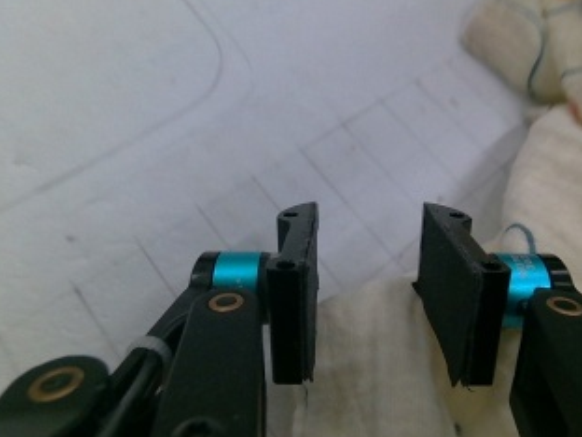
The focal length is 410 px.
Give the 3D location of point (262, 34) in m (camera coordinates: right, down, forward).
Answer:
(-0.011, -0.071, 0.159)

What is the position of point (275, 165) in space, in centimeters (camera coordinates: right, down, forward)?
(-0.5, -1.8, 13.6)

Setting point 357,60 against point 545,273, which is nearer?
point 545,273

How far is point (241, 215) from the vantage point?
0.420 ft

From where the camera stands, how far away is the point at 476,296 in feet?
0.229

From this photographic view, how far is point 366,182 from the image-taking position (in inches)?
5.41

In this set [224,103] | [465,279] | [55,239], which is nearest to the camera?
[465,279]

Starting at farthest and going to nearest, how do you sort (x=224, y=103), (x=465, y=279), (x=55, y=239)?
(x=224, y=103) → (x=55, y=239) → (x=465, y=279)

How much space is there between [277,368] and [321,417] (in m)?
0.021

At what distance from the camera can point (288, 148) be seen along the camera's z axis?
0.139 m

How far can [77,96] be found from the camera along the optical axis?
5.46 inches

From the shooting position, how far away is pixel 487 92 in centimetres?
16.0

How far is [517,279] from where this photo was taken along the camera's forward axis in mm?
75

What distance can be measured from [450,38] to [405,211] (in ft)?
0.295

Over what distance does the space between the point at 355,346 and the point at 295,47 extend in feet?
0.380

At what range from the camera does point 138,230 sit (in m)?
0.123

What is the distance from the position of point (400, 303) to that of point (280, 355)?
0.038m

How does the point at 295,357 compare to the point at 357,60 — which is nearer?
the point at 295,357

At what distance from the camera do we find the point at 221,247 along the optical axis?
123mm

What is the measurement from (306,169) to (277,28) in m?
0.064

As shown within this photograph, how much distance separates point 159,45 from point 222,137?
0.045 meters

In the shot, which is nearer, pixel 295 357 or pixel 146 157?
pixel 295 357

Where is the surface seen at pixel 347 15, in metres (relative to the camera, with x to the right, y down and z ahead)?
(0.024, -0.085, 0.168)
